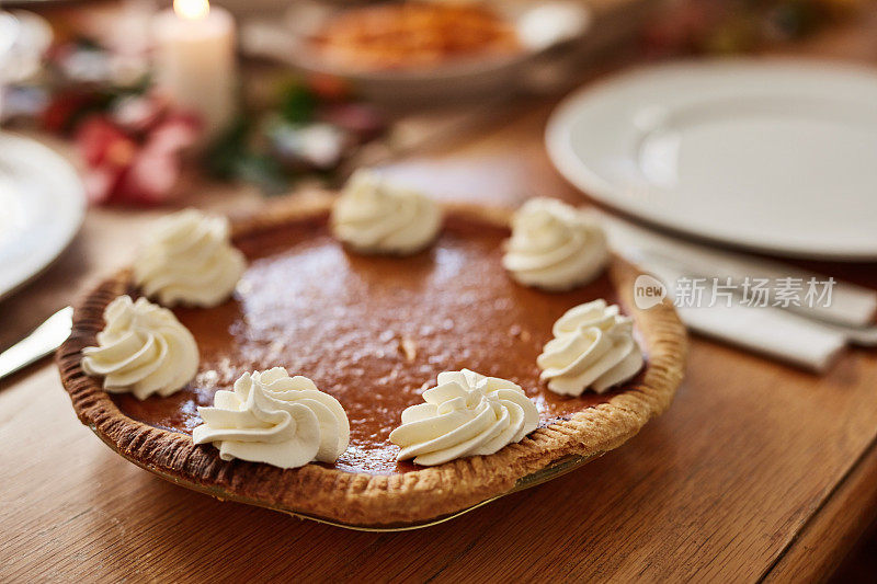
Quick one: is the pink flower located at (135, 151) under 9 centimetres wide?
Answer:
Yes.
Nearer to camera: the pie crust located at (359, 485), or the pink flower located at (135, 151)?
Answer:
Looks like the pie crust.
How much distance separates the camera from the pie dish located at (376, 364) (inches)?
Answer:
I'd estimate 21.0 inches.
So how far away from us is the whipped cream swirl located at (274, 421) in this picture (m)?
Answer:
Estimated at 0.459 metres.
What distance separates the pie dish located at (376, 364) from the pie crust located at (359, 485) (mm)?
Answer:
I'd say 90 millimetres.
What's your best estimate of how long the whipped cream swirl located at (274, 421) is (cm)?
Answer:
Approximately 5.4 centimetres.
